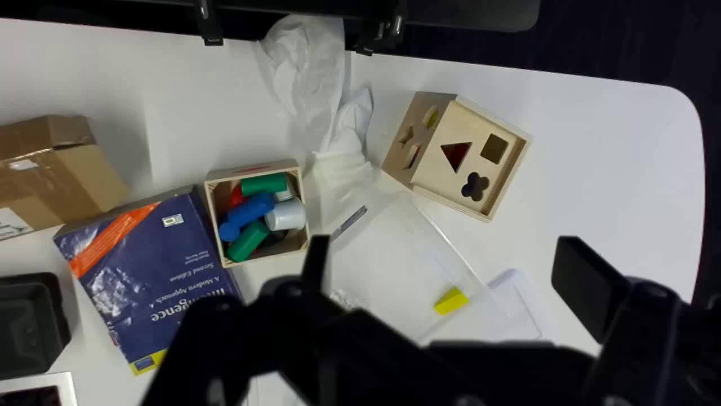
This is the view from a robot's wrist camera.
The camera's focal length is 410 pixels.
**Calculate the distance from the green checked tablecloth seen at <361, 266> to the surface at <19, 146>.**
no green checked tablecloth in view

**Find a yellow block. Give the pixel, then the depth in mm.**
<451, 301>, 807 mm

